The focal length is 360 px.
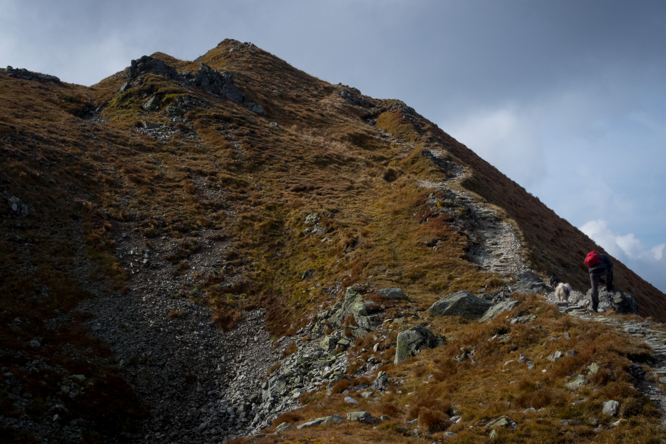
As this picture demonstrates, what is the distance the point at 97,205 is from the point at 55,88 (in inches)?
1926

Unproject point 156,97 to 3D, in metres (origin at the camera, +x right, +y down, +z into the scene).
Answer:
(-30.34, -21.29, 62.34)

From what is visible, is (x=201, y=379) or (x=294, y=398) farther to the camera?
(x=201, y=379)

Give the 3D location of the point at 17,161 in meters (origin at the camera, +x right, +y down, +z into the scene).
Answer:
(-29.58, -5.72, 34.12)

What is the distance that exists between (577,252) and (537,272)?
79.5ft

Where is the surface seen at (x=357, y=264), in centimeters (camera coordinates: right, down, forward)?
(197, 340, 2927)

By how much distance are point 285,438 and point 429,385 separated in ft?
20.3

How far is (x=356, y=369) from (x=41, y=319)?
19155 mm

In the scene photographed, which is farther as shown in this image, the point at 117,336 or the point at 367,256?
the point at 367,256

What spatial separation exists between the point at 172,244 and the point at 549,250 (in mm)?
35793

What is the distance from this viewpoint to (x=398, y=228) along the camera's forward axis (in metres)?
36.1

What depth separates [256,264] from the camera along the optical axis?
3350cm

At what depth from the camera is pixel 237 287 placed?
30234mm

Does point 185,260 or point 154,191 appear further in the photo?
point 154,191

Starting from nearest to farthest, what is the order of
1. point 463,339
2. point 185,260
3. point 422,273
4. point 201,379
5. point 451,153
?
1. point 463,339
2. point 201,379
3. point 422,273
4. point 185,260
5. point 451,153

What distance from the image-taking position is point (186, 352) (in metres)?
23.5

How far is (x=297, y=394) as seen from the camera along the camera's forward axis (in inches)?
731

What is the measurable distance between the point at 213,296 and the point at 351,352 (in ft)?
44.5

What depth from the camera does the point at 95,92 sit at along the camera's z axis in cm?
7106

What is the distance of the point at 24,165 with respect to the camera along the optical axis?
33.6 meters

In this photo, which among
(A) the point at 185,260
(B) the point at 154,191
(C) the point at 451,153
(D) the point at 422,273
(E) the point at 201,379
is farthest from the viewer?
(C) the point at 451,153

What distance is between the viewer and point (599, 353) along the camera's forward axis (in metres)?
12.0

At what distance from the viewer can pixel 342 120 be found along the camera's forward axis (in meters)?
73.9
